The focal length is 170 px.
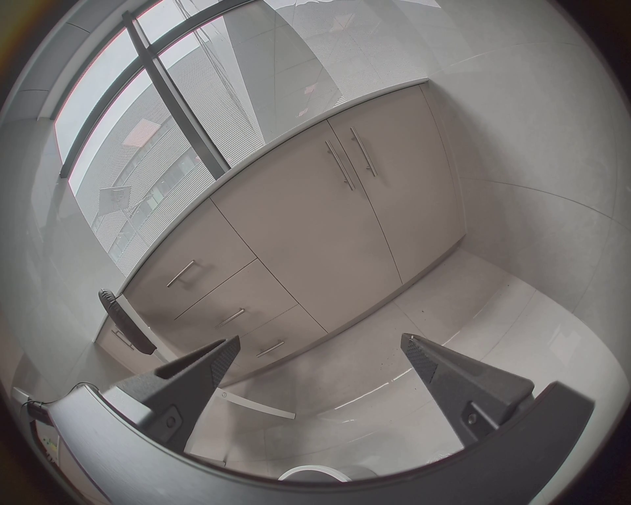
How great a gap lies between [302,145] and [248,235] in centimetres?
28.4

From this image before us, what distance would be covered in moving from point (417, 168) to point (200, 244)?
714 millimetres

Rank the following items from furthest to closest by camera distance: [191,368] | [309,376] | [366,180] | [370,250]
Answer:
[309,376]
[370,250]
[366,180]
[191,368]

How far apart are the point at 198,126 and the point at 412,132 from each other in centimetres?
97.0

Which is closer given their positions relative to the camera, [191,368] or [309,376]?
[191,368]

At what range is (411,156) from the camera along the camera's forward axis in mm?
451

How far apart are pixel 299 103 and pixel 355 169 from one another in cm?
67.2

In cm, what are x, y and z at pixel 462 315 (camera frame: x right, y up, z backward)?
(57.0, -24.0, -50.2)

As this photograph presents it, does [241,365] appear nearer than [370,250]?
No

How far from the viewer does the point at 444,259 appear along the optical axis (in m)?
0.738

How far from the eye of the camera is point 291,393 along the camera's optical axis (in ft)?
2.048

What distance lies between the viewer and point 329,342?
2.502ft

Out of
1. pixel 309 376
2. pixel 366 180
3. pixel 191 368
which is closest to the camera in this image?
pixel 191 368

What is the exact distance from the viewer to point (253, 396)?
0.685 metres

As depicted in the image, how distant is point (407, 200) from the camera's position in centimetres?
50.8

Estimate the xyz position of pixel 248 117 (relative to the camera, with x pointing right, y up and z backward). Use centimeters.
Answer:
(-34.5, 70.6, -70.7)

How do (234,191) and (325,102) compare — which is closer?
(234,191)

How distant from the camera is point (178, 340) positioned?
0.548 meters

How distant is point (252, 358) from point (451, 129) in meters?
1.207

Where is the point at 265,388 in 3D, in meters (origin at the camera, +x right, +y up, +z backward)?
(-0.251, -0.685, -0.701)

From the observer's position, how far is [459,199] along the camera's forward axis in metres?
0.547

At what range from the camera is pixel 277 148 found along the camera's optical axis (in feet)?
1.267

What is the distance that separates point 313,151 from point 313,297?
458 mm
